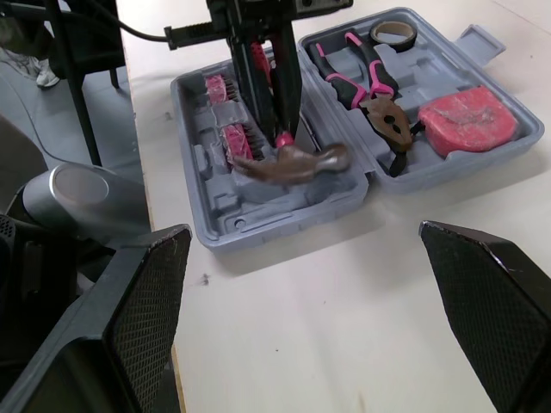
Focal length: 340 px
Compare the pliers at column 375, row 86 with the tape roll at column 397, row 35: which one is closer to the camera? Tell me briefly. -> The pliers.
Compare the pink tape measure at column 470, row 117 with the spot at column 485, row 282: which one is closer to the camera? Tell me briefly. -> The spot at column 485, row 282.
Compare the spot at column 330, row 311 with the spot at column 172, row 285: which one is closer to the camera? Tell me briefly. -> The spot at column 172, row 285.
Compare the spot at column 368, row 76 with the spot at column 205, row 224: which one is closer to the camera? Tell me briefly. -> The spot at column 205, row 224.
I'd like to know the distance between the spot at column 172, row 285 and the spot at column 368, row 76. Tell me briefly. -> Estimated: 27 centimetres.
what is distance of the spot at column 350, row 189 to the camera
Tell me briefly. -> Maybe 23 centimetres.
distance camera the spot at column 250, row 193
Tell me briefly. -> Around 24 centimetres.
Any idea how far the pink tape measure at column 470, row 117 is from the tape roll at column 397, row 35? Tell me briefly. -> They're about 14 centimetres apart.
